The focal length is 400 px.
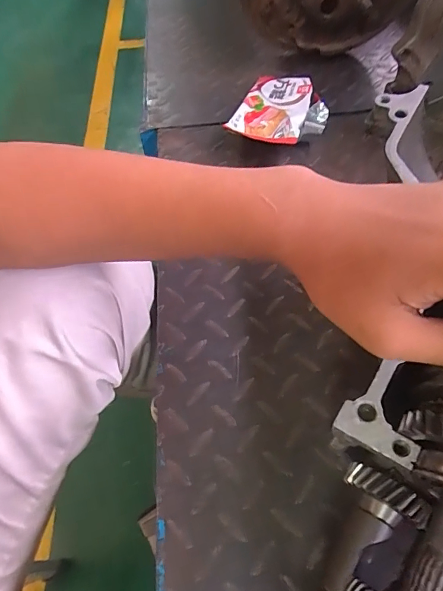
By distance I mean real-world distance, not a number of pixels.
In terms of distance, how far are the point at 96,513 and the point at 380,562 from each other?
80.8 cm

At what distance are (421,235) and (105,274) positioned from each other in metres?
0.223

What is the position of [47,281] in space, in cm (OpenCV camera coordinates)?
(-12.8, -1.0, 29.4)

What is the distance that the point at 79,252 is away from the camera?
27.8 cm

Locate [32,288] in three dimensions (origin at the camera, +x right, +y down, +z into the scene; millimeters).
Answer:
(-138, -5, 292)

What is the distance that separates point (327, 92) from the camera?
22.31 inches

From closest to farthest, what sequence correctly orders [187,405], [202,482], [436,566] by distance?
[436,566]
[202,482]
[187,405]

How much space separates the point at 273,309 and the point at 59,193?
8.23 inches

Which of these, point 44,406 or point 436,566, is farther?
point 44,406

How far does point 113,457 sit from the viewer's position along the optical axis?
37.50 inches

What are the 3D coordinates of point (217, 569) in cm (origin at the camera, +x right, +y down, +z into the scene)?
(-0.3, 18.7, 26.7)

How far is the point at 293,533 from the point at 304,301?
0.192m

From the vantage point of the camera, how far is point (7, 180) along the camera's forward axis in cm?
25.8

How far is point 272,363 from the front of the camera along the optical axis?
348 mm

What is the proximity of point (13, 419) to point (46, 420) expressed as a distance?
0.024m

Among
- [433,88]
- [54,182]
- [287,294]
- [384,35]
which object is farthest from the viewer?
[384,35]

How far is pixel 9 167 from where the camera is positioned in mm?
260

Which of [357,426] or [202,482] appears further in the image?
[202,482]

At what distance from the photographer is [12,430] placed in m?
0.311

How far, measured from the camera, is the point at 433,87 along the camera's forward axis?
1.512 ft

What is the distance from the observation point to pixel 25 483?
0.342m

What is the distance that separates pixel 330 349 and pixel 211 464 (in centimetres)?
14.1

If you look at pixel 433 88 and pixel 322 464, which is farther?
pixel 433 88
